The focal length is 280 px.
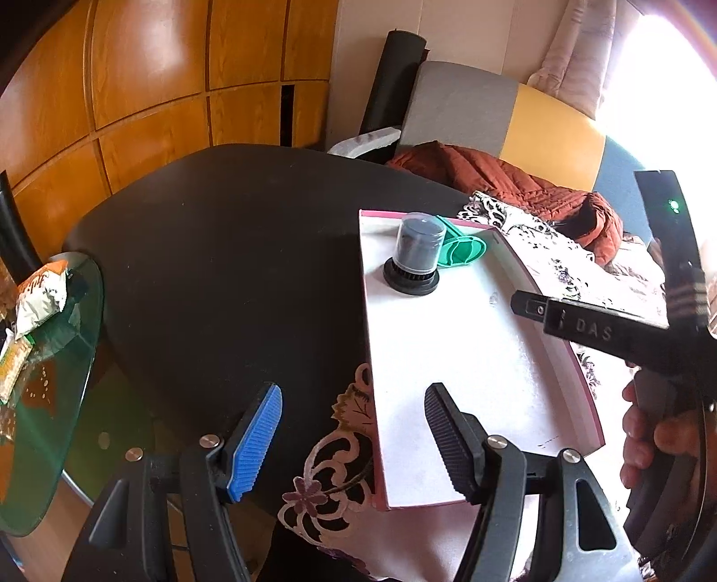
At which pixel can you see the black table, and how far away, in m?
(224, 251), 0.289 m

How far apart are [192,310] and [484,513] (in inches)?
10.40

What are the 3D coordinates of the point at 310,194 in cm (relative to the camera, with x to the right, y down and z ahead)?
(-6.4, -18.2, 39.2)

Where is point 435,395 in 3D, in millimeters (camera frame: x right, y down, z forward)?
(33, 33, 103)

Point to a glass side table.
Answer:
[49, 394]

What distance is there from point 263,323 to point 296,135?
3.760ft

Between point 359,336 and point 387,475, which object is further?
point 359,336

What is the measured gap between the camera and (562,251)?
15.20 inches

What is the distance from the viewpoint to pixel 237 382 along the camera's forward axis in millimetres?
190

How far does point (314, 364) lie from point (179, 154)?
0.828 metres

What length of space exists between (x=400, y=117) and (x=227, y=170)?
31.23 inches

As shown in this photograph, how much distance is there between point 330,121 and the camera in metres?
1.208

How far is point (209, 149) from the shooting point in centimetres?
57.5

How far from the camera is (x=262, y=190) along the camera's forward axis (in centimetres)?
39.6

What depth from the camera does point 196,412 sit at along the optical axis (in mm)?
170

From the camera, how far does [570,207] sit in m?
0.559

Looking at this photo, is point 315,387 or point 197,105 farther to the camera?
point 197,105

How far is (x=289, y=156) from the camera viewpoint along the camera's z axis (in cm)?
51.7

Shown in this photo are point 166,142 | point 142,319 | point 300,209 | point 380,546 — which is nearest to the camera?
point 380,546
